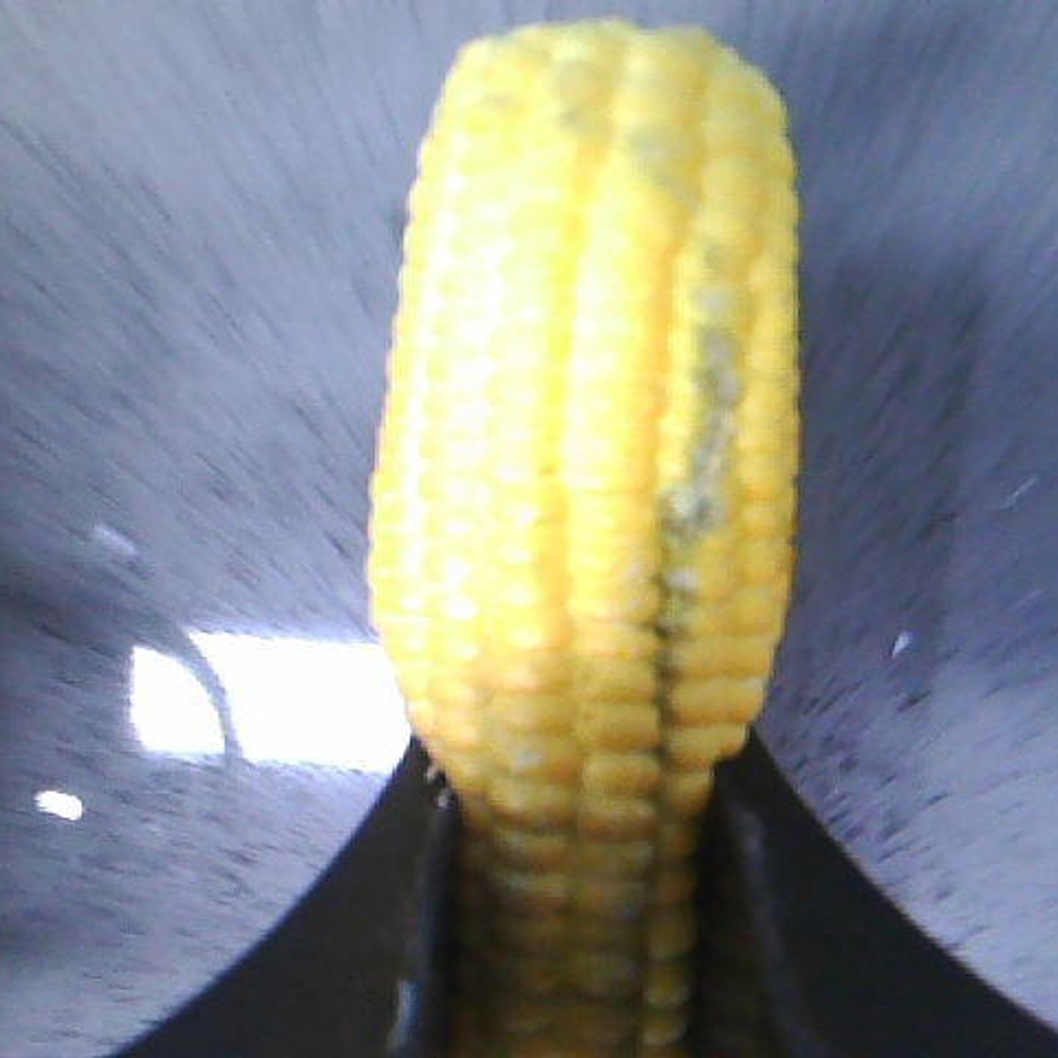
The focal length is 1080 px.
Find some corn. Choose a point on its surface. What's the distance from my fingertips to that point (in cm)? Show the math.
Where the fingertips would meet: at (557, 798), depth ≈ 11.7 cm
Corn: at (578, 567), depth ≈ 8.8 cm
Ahead = object depth − fingertip depth = 8.8 − 11.7 = -2.9 cm
Right of the fingertips ≈ 0.2 cm
Down from the fingertips ≈ -2.7 cm
Distance = √(ahead² + right² + down²) = √((-2.9)² + 0.2² + (-2.7)²) = 4.0 cm
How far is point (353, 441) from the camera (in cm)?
21.3
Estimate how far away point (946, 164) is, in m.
0.208
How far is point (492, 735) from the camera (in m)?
0.090
